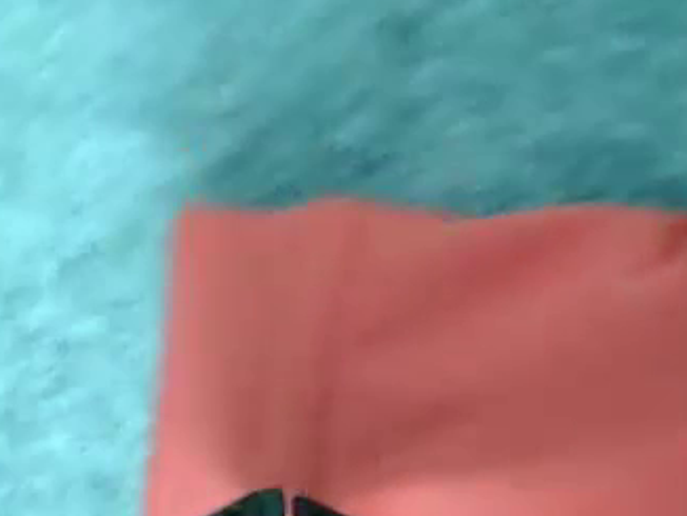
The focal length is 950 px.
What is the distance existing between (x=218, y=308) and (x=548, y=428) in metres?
0.052

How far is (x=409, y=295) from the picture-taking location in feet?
0.444

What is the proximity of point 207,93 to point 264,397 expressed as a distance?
45 millimetres

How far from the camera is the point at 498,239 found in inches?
5.31

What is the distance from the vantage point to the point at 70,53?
5.53 inches

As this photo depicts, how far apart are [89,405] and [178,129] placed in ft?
0.152

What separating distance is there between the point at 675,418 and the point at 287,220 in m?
0.064

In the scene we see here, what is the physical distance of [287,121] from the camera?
14.1cm

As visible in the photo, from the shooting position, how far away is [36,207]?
14.5 centimetres

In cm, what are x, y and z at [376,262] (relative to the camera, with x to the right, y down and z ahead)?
(0.5, 0.1, 13.4)

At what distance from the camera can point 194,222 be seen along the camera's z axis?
143mm

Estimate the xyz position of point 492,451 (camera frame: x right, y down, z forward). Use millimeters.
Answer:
(22, 29, 139)

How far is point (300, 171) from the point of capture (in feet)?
0.468

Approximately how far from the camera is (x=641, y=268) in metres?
0.133

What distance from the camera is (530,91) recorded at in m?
0.140

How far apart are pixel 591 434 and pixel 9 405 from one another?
9.1cm

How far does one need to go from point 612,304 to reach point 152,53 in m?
0.074

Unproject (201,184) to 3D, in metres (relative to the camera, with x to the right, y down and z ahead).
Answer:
(-0.021, -0.011, 0.144)
